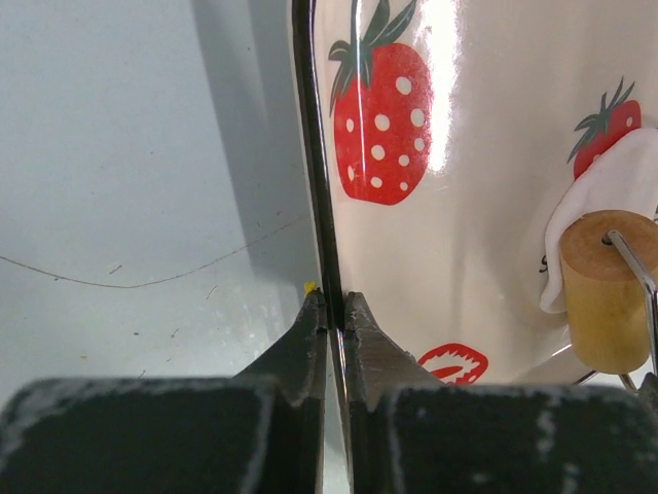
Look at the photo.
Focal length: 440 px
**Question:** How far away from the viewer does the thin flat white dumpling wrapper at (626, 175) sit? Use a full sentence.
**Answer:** The thin flat white dumpling wrapper at (626, 175) sits 0.210 m from the camera.

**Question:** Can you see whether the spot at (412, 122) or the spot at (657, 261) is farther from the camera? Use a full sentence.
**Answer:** When the spot at (412, 122) and the spot at (657, 261) are compared by camera distance, the farther is the spot at (657, 261).

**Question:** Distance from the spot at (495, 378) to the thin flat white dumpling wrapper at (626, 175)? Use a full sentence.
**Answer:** The direct distance between the thin flat white dumpling wrapper at (626, 175) and the spot at (495, 378) works out to 0.123 m.

